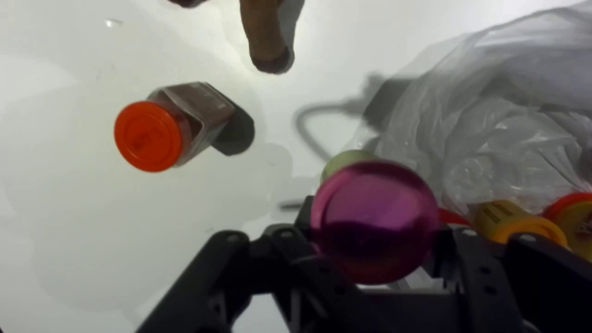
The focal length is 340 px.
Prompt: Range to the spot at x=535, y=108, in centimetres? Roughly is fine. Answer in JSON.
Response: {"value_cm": 26}

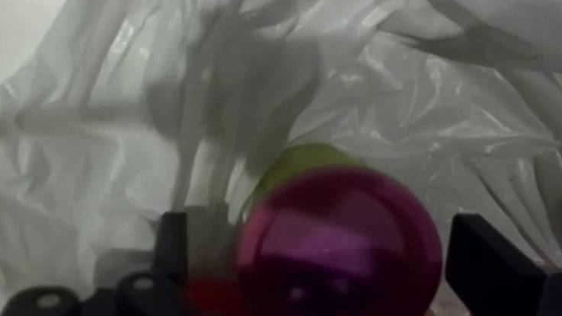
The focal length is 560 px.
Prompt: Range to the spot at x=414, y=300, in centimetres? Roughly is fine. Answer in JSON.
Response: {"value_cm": 14}

